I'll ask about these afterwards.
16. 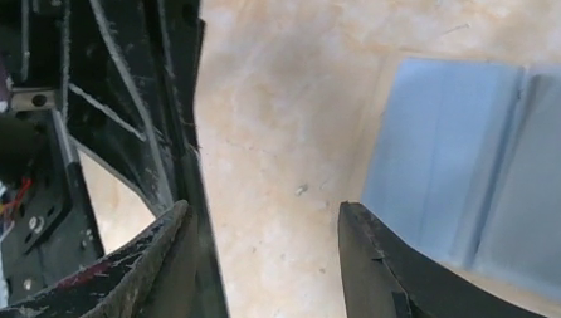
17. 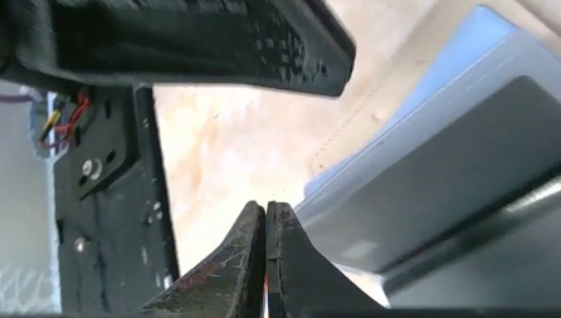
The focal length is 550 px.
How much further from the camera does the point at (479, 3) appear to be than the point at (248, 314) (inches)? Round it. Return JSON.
{"answer_in": 5}
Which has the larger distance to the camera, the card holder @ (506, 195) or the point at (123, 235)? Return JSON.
{"answer": "point at (123, 235)"}
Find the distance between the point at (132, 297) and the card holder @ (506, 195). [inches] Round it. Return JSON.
{"answer_in": 9}
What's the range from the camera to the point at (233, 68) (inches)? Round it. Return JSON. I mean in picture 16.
{"answer_in": 15}
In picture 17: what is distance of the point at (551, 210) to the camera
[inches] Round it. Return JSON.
{"answer_in": 7}
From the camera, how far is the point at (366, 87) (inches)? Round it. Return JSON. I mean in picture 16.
{"answer_in": 12}
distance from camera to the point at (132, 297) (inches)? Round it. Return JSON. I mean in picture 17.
{"answer_in": 12}
